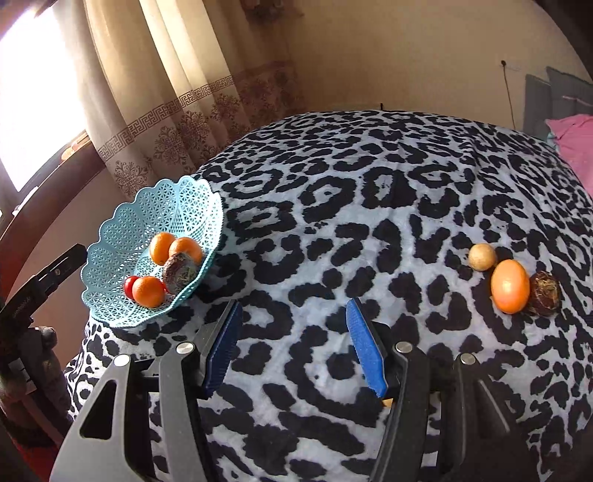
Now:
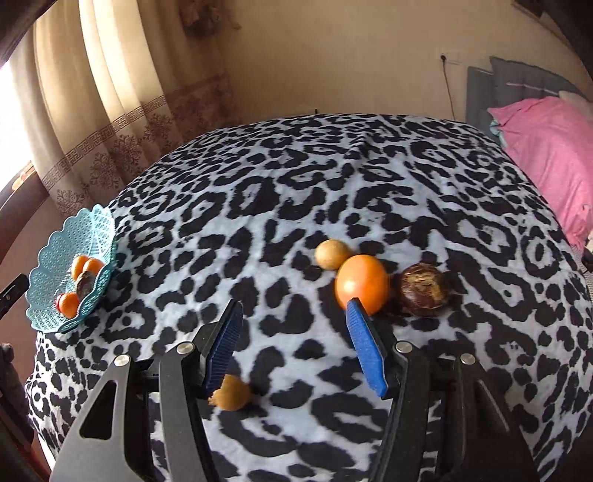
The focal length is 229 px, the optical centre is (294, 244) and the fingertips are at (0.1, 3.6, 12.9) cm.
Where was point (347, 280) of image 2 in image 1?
[504, 281]
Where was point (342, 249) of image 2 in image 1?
[493, 253]
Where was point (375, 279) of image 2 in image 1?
[526, 282]
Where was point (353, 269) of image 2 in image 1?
[508, 272]
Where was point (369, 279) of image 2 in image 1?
[523, 281]
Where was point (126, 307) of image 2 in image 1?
[240, 299]
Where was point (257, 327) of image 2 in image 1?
[424, 325]
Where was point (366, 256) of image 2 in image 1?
[514, 261]
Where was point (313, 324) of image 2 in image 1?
[471, 321]
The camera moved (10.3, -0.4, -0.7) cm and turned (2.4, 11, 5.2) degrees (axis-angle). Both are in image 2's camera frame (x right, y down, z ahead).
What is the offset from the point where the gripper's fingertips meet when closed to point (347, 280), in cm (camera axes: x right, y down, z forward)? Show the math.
In image 1: (504, 281)
Lens distortion: too large to triangulate
Depth ≈ 14.8 cm
Right of the camera = (x − centre x) × depth ÷ focal length = (347 − 294) × 14.8 ÷ 229 = 3.4 cm
Down from the camera = (y − centre y) × depth ÷ focal length = (280 − 244) × 14.8 ÷ 229 = 2.3 cm
Offset = (right, down, depth) − fingertips = (3.4, 2.3, 14.8) − (0.1, 3.6, 12.9) = (3.3, -1.3, 1.9) cm
Would the fingertips close on that exact spot? no
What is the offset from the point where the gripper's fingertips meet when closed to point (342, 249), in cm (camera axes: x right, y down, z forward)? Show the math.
In image 1: (493, 253)
Lens distortion: too large to triangulate
Depth ≈ 17.7 cm
Right of the camera = (x − centre x) × depth ÷ focal length = (342 − 294) × 17.7 ÷ 229 = 3.7 cm
Down from the camera = (y − centre y) × depth ÷ focal length = (249 − 244) × 17.7 ÷ 229 = 0.4 cm
Offset = (right, down, depth) − fingertips = (3.7, 0.4, 17.7) − (0.1, 3.6, 12.9) = (3.6, -3.2, 4.8) cm
Would the fingertips close on that exact spot? no
